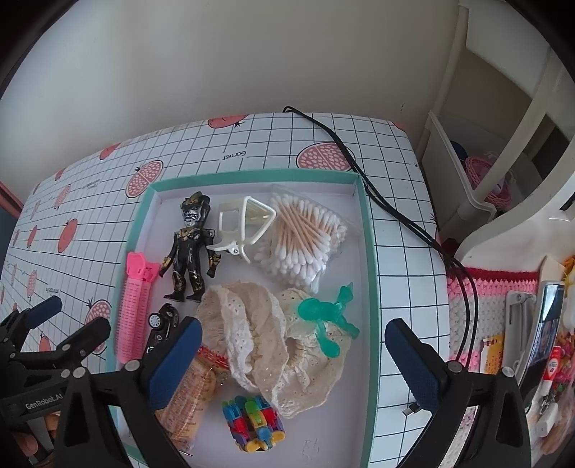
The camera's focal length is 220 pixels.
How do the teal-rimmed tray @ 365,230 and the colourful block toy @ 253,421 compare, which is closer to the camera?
The colourful block toy, it seems.

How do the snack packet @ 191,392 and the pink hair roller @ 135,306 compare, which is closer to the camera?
The snack packet, it seems.

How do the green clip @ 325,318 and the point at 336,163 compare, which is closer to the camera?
The green clip @ 325,318, it seems.

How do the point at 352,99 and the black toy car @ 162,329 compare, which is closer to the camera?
The black toy car @ 162,329, it seems.

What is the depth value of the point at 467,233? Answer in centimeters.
23.7 centimeters.

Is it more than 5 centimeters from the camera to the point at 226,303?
Yes

